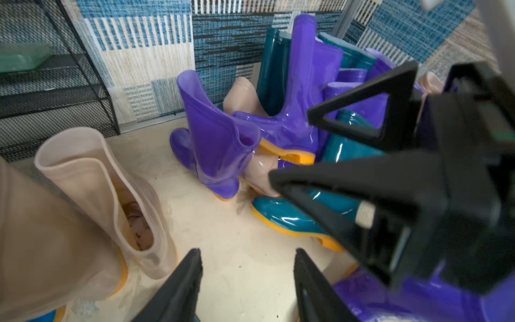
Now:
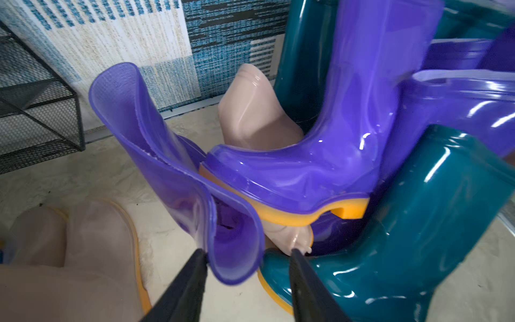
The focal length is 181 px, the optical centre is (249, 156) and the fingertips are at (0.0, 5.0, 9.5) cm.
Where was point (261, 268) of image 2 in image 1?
[254, 204]
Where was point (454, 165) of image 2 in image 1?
[353, 129]
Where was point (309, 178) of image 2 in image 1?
[280, 129]
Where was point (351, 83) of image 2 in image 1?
[298, 87]
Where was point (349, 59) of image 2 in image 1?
[297, 74]
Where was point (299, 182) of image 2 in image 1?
[276, 130]
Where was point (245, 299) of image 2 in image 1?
[242, 236]
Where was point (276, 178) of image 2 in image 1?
[265, 126]
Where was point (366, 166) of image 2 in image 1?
[309, 130]
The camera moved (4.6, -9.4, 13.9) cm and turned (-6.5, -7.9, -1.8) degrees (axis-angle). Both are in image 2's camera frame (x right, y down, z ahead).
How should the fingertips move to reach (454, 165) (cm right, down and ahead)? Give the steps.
In image 1: (353, 129)
Lens distortion: small
Corrected for the turn = (353, 129) rotated by (6.5, 7.9, 1.8) degrees = (394, 108)
Disparity in x = 394 - 454 = -60 px
Pixels from centre = 394 - 249 = 145 px
Depth = (focal length · move right - pixels from centre · move ahead) / disparity = (181 · 4.6 - 145 · 13.9) / (-60) = (832.6 - 2015.5) / (-60) = -1182.9 / (-60) = 19.7 cm
Right of the camera ≈ 22.5 cm
Down from the camera ≈ 0.9 cm
Offset = (right, down, depth) - fingertips = (22.5, 0.9, 19.7) - (0.0, 5.0, 9.5) = (22.5, -4.1, 10.2) cm
Between the fingers? no
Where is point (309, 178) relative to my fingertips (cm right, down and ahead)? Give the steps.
In image 1: (280, 129)
Lens distortion: small, but non-square pixels can throw off triangulation
Depth ≈ 14.9 cm
Right of the camera = (x - centre x) · depth / focal length = (309 - 249) · 14.9 / 181 = 4.9 cm
Down from the camera = (y - centre y) · depth / focal length = (178 - 156) · 14.9 / 181 = 1.8 cm
Offset = (right, down, depth) - fingertips = (4.9, 1.8, 14.9) - (0.0, 5.0, 9.5) = (4.9, -3.2, 5.4) cm
Between the fingers? no
